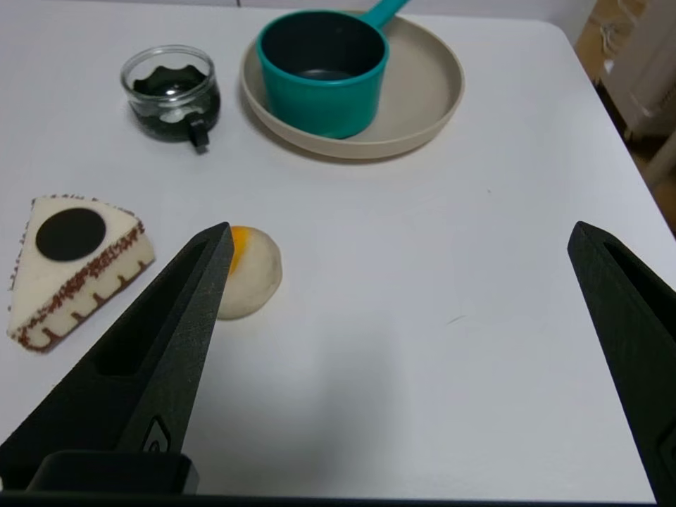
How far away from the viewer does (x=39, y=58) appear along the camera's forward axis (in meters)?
0.48

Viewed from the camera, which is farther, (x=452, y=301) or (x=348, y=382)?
(x=452, y=301)

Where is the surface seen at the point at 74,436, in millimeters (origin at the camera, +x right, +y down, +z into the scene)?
(-39, 27, 69)

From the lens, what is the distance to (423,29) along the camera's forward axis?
48.7 cm

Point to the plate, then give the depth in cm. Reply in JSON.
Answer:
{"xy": [426, 92], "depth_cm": 46.9}

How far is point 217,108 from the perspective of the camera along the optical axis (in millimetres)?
418

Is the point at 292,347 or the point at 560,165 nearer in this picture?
the point at 292,347

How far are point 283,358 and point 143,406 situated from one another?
0.770ft

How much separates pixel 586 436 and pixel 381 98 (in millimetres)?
348

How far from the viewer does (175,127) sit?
0.40m

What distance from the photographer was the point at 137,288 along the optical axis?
33.2 centimetres

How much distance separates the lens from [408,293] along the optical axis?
0.34 metres

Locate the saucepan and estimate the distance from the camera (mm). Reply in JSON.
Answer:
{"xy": [324, 70], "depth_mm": 466}

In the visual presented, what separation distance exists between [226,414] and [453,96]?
348 mm

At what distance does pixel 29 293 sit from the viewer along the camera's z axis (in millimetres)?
272

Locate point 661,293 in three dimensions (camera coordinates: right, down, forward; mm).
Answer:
(70, 9, 95)

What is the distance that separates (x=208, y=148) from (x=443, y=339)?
26.3cm

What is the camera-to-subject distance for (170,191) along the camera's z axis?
15.18 inches

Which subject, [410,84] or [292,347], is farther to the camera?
[410,84]
